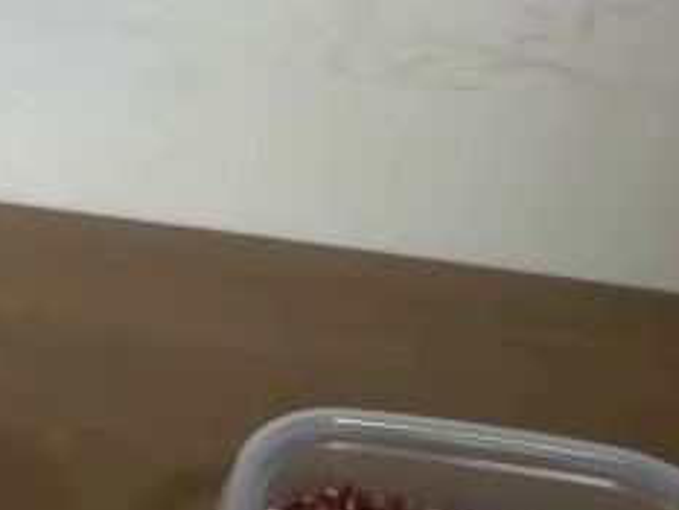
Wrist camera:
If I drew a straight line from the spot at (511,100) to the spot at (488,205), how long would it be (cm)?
around 6.8 cm
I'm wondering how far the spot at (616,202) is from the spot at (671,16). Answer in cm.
around 11.4 cm
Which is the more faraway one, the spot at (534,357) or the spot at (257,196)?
the spot at (257,196)
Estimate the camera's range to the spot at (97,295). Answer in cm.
around 52.2 cm
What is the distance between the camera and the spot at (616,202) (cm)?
around 62.9 cm
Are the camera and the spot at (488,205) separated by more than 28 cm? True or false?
true
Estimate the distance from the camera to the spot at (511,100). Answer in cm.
around 60.2 cm
